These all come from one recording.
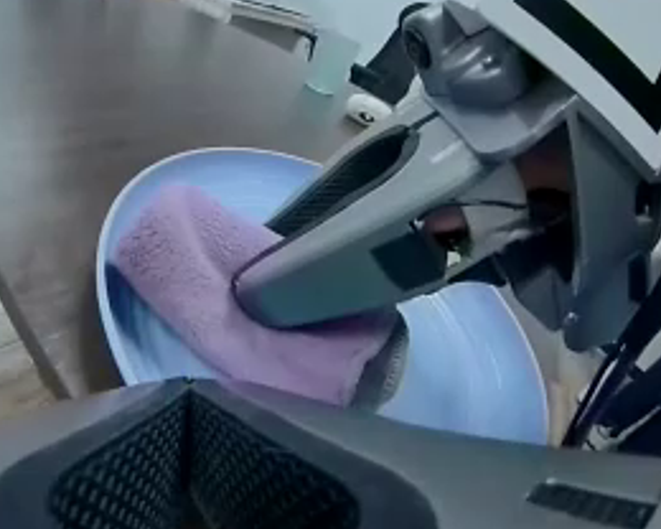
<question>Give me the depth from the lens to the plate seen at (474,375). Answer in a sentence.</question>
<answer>The distance from the camera to the plate seen at (474,375) is 9.7 in.</answer>
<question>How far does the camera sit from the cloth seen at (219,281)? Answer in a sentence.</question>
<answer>From the lens, the cloth seen at (219,281) is about 5.6 in away.</answer>
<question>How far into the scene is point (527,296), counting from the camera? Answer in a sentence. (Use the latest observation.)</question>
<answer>Looking through the camera, point (527,296) is about 5.8 in away.</answer>
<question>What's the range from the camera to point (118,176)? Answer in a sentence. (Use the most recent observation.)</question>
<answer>From the look of it, point (118,176) is 8.7 in from the camera.</answer>
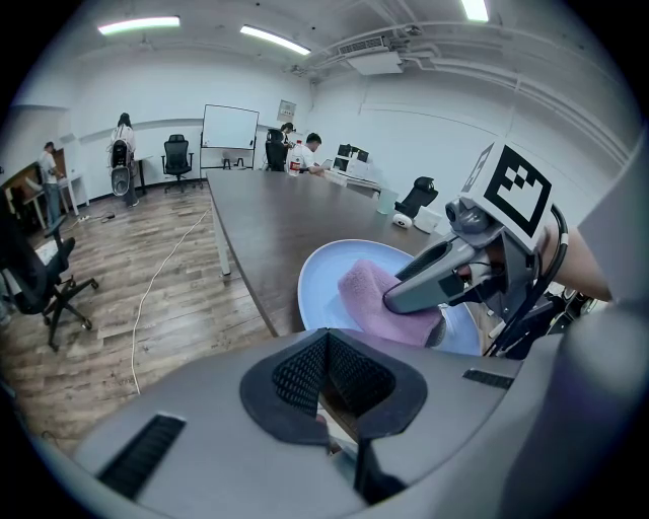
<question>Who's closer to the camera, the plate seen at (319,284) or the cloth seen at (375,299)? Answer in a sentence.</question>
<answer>The nearer to the camera, of the plate seen at (319,284) and the cloth seen at (375,299), is the cloth.</answer>
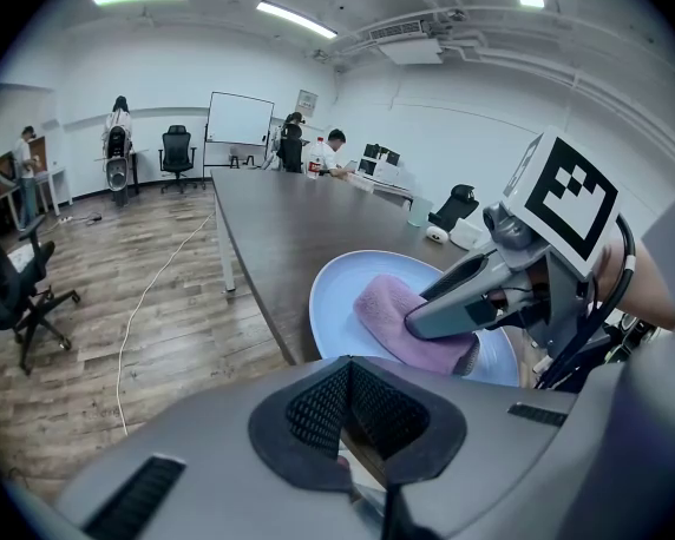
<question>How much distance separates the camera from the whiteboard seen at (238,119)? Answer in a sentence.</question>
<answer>Measured from the camera, the whiteboard seen at (238,119) is 106.1 in away.</answer>
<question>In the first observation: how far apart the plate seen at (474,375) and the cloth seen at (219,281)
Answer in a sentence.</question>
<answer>The Euclidean distance from the plate seen at (474,375) to the cloth seen at (219,281) measures 6.9 in.</answer>
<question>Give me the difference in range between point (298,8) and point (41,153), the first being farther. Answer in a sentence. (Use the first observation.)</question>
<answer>The distance from the camera to point (298,8) exceeds that to point (41,153) by 95.8 in.</answer>
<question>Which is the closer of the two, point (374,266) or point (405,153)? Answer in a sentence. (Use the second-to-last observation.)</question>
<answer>Of point (405,153) and point (374,266), the one nearer the lens is point (374,266).</answer>
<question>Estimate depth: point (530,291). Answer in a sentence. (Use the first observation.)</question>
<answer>The camera's distance to point (530,291) comes out to 5.8 in.</answer>
